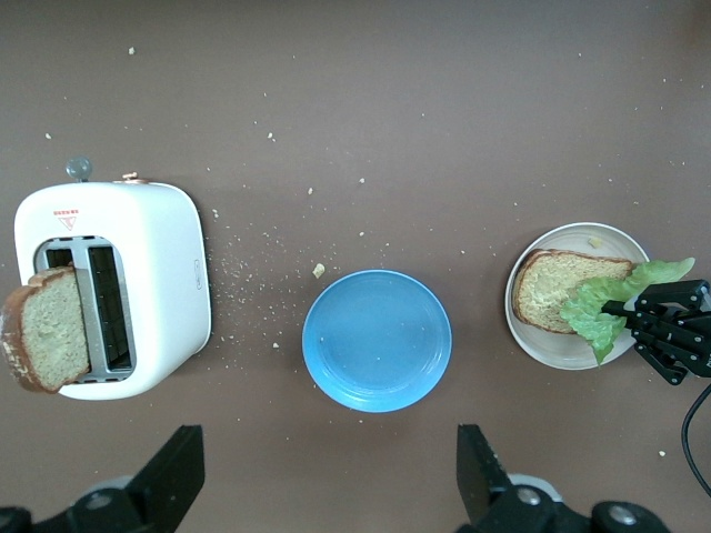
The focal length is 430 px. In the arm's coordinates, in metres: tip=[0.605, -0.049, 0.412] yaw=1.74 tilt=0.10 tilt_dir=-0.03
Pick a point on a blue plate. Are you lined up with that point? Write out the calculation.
Blue plate: pixel (376, 328)
Spot straight below the gripper: (357, 258)
Error right in the image ≈ 0.023 m
Error up in the image ≈ -0.094 m
Image right, in the arm's axes = (cos(yaw), sin(yaw)) = (cos(1.74), sin(1.74)) = (-0.168, 0.986)
Image up, in the arm's axes = (-sin(yaw), cos(yaw)) = (-0.986, -0.168)
Move = error right · image right + error up · image up = 0.023 · (-0.168, 0.986) + (-0.094) · (-0.986, -0.168) = (0.089, 0.038) m
Target = tip + move = (0.605, -0.049) + (0.089, 0.038) = (0.694, -0.011) m
Length of the move = √(0.089² + 0.038²) = 0.097 m
Lined up (within 0.02 m)? 0.097 ≥ 0.02, so no
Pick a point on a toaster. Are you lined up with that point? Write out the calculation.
Toaster: pixel (129, 233)
Spot straight below the gripper: (357, 258)
Error right in the image ≈ -0.214 m
Error up in the image ≈ 0.055 m
Image right, in the arm's axes = (cos(yaw), sin(yaw)) = (cos(1.74), sin(1.74)) = (-0.168, 0.986)
Image up, in the arm's axes = (-sin(yaw), cos(yaw)) = (-0.986, -0.168)
Move = error right · image right + error up · image up = -0.214 · (-0.168, 0.986) + 0.055 · (-0.986, -0.168) = (-0.018, -0.220) m
Target = tip + move = (0.605, -0.049) + (-0.018, -0.220) = (0.587, -0.269) m
Length of the move = √((-0.018)² + (-0.220)²) = 0.221 m
Lined up (within 0.02 m)? 0.221 ≥ 0.02, so no
